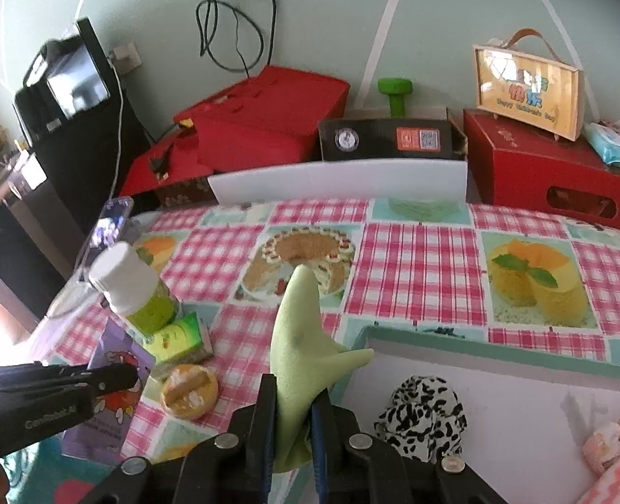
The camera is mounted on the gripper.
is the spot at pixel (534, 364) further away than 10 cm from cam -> Yes
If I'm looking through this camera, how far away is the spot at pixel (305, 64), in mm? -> 593
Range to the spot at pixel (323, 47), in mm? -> 557
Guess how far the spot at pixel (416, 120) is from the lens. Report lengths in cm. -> 36
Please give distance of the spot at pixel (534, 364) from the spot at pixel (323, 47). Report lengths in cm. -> 67
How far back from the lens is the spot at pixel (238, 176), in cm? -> 47
